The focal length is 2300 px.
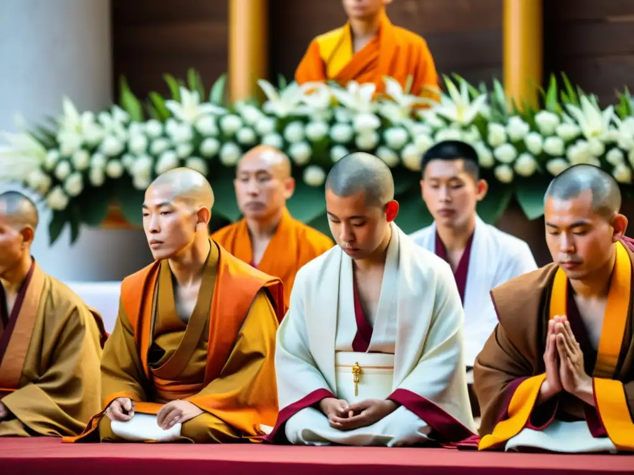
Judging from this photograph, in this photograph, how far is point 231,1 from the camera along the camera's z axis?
45.7ft

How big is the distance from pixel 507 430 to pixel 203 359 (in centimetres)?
158

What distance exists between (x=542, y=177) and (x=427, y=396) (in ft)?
10.5

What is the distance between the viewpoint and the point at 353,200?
310 inches

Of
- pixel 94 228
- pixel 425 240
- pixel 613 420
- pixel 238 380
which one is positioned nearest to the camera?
pixel 613 420

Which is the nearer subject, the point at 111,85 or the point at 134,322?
the point at 134,322

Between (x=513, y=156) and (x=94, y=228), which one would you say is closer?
(x=513, y=156)

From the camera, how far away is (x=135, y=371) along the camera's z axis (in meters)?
8.68

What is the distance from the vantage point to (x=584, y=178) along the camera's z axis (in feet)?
24.0

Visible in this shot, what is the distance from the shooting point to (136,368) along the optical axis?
8687 millimetres

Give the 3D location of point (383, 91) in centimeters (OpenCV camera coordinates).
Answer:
(36, -80, 1256)

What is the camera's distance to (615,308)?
722 cm

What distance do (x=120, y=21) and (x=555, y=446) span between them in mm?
8632

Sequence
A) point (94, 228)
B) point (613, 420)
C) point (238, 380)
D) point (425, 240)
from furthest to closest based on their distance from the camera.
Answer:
1. point (94, 228)
2. point (425, 240)
3. point (238, 380)
4. point (613, 420)

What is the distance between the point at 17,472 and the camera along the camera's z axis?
23.4 feet

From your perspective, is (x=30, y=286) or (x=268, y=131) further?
(x=268, y=131)

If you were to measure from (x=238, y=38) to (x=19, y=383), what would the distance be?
5.10m

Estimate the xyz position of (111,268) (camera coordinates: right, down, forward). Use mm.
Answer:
(-1283, 195, 14352)

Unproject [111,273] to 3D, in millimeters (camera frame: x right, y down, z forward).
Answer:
(-1283, 222, 14312)

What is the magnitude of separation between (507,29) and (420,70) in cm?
65

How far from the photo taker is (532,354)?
7.49 m

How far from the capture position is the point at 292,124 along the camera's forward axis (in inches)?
440

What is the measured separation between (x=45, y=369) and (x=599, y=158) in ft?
9.40
